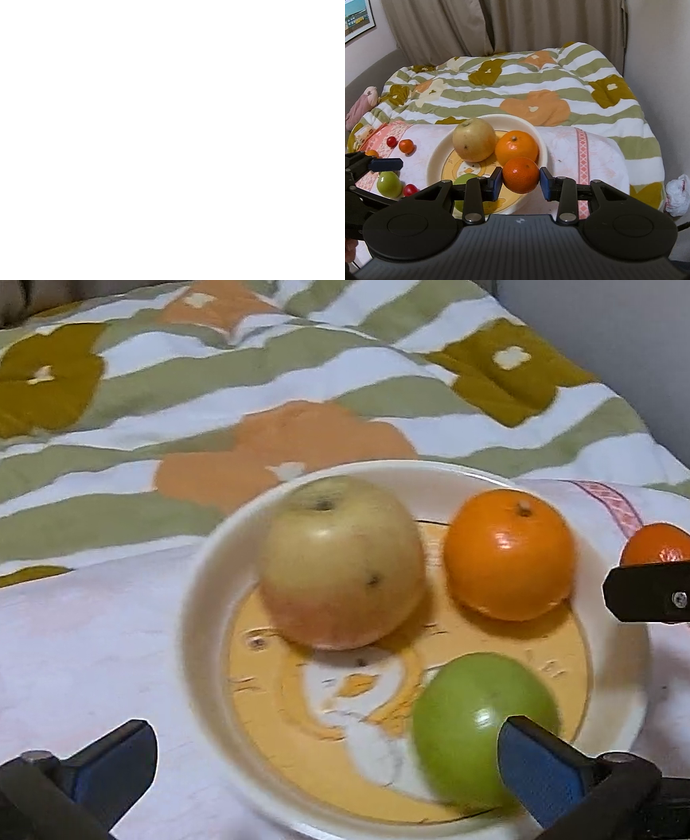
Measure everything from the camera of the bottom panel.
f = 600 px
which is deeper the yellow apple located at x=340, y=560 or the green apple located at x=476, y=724 yellow apple
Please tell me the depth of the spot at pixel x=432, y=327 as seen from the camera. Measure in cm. 87.2
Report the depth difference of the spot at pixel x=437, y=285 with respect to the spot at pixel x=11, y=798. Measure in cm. 81.3
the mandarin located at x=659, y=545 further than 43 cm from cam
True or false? False
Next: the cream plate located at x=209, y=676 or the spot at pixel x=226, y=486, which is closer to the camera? cream plate located at x=209, y=676
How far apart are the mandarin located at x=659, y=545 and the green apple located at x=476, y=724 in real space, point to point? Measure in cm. 8.6
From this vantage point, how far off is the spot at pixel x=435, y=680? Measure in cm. 20.0
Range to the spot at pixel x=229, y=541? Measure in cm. 26.7
